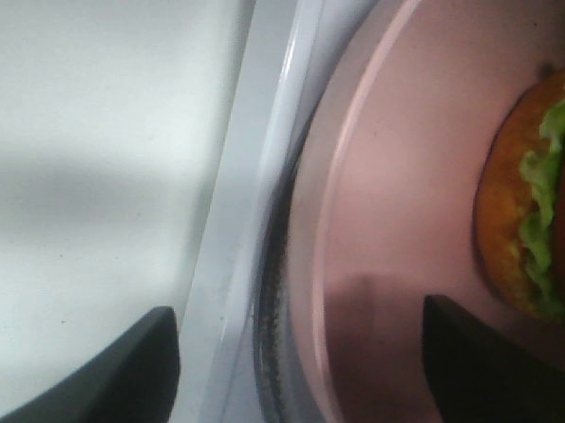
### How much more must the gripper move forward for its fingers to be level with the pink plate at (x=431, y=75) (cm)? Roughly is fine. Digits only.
6

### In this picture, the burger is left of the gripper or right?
right

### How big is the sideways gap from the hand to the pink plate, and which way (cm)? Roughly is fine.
5 right

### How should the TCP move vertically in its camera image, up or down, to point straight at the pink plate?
up

